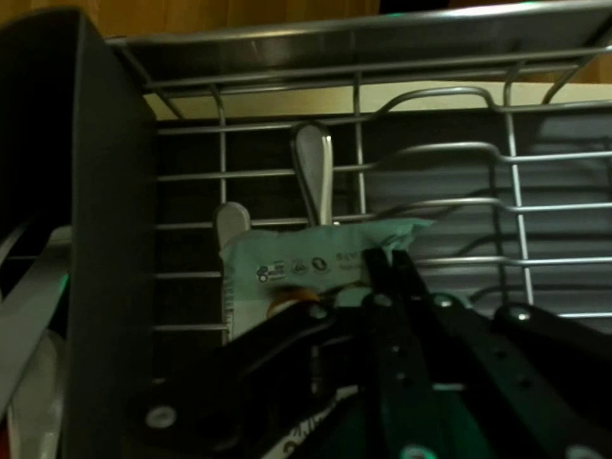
The actual distance between the cutlery holder at pixel [109, 192] and point [544, 245] is close to 24.8 centimeters.
Along the optical axis, point [366, 96] lies beyond point [319, 313] by 22.3 centimeters.
From point [44, 365] to point [226, 231] it is 12.4 centimeters.
Of point [44, 365] and point [584, 285], the more distant from the viewpoint is point [584, 285].
